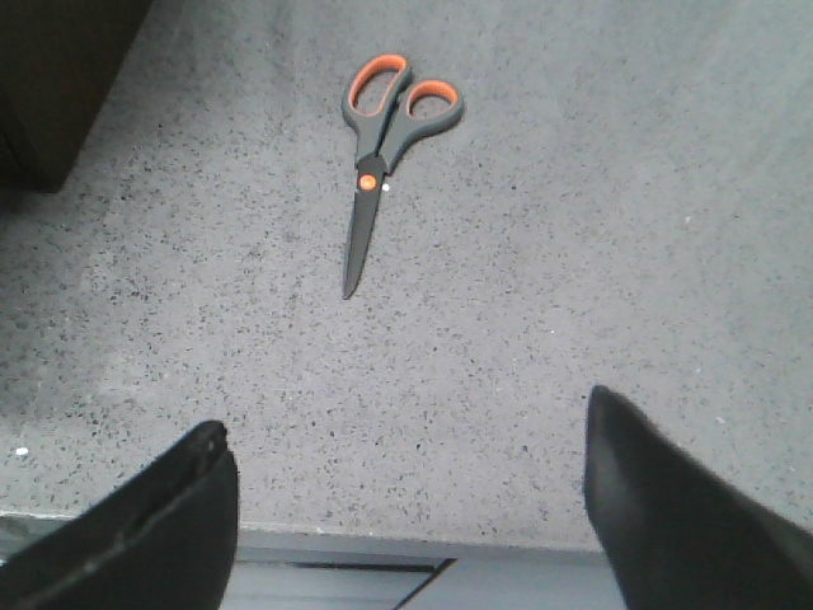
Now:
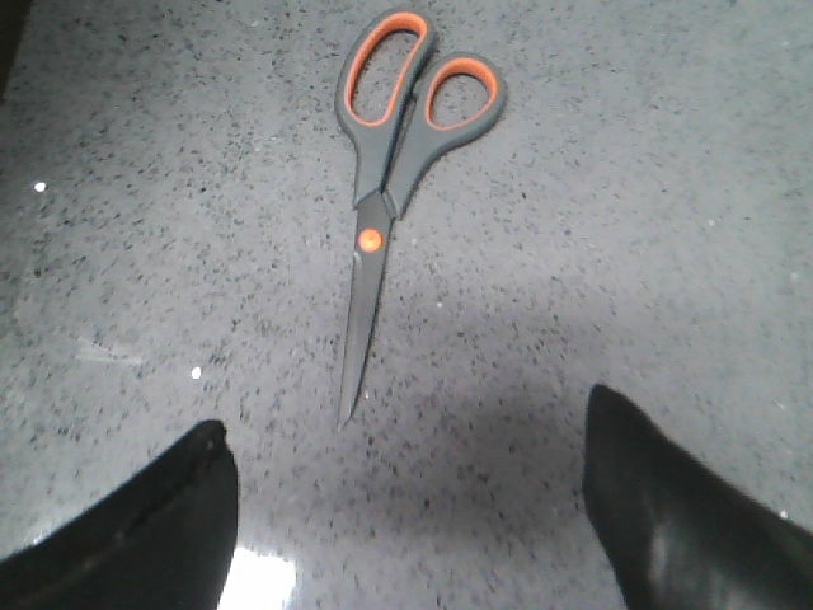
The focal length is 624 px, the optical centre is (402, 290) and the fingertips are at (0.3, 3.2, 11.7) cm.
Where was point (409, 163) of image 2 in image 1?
[395, 138]
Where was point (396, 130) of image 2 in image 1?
[386, 122]
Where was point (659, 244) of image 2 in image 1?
[583, 197]
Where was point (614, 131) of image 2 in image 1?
[543, 130]
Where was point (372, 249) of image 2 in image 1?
[369, 188]
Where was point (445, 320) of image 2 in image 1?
[425, 238]
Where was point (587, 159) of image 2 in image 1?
[525, 146]
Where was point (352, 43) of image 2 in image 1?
[353, 74]
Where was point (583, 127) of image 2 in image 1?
[521, 128]
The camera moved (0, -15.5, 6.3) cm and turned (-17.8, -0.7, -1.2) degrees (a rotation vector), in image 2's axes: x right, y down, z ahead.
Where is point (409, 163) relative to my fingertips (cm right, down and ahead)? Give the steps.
Match in image 1: (395, 138)
Lens distortion: small
Without the rotation = (395, 138) rotated by (17.8, 0.7, 1.2) degrees = (408, -92)
Shift in y = -92 - 163 = -255 px
Pixels from centre = -92 - 290 = -382 px
Depth = (focal length · move down - pixels from centre · move ahead) / shift = (624 · (-15.5) - (-382) · 6.3) / (-255) = (-9672 - (-2406.6)) / (-255) = -7265.4 / (-255) = 28.5 cm
Right of the camera = (x - centre x) · depth / focal length = (409 - 402) · 28.5 / 624 = 0.3 cm
Down from the camera = (y - centre y) · depth / focal length = (163 - 290) · 28.5 / 624 = -5.8 cm
Offset = (right, down, depth) - fingertips = (0.3, -5.8, 28.5) - (0.3, 3.2, 11.7) = (0.0, -9.0, 16.8) cm
Would closing now pinch that exact spot? no
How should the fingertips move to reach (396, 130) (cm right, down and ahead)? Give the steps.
Match in image 1: (386, 122)
Lens distortion: small
Without the rotation = (386, 122) rotated by (17.8, 0.7, 1.2) degrees = (398, -113)
Shift in y = -113 - 130 = -243 px
Pixels from centre = -113 - 290 = -403 px
Depth = (focal length · move down - pixels from centre · move ahead) / shift = (624 · (-15.5) - (-403) · 6.3) / (-243) = (-9672 - (-2538.9)) / (-243) = -7133.1 / (-243) = 29.4 cm
Right of the camera = (x - centre x) · depth / focal length = (396 - 402) · 29.4 / 624 = -0.3 cm
Down from the camera = (y - centre y) · depth / focal length = (130 - 290) · 29.4 / 624 = -7.5 cm
Offset = (right, down, depth) - fingertips = (-0.3, -7.5, 29.4) - (0.3, 3.2, 11.7) = (-0.6, -10.7, 17.7) cm
Would closing now pinch that exact spot? no
